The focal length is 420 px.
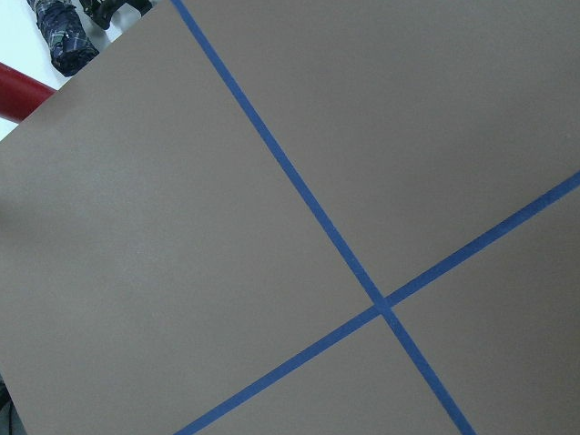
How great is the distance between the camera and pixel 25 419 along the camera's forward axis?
0.460 meters

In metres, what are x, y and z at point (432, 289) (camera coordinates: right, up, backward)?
(0.124, -0.063, -0.366)

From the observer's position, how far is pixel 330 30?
0.414 metres

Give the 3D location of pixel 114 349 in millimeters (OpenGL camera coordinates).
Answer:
(-183, -138, -440)

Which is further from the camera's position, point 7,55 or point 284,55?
point 7,55

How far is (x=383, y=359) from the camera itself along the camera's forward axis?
0.371 m

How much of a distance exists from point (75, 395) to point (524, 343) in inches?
17.32

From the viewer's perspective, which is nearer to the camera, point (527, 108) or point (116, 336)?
point (527, 108)

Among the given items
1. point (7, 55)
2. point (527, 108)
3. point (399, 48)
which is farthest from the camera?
point (7, 55)

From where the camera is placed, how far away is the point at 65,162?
0.480m

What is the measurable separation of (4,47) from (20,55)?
0.036 m

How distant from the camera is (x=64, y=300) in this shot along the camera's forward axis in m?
0.462

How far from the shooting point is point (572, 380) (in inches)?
13.11

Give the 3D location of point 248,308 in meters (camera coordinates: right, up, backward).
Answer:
(-0.040, -0.088, -0.407)

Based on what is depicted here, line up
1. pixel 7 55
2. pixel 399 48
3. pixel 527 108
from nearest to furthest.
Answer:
pixel 527 108
pixel 399 48
pixel 7 55

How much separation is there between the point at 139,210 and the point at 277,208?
15.2 cm

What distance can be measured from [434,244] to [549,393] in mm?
147

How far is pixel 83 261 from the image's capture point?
1.512 ft

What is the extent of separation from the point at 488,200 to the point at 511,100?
89 mm

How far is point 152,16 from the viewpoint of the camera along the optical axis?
1.536 feet

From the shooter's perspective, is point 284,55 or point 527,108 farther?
point 284,55

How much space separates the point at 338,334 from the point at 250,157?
189mm

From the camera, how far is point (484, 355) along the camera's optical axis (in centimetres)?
35.1
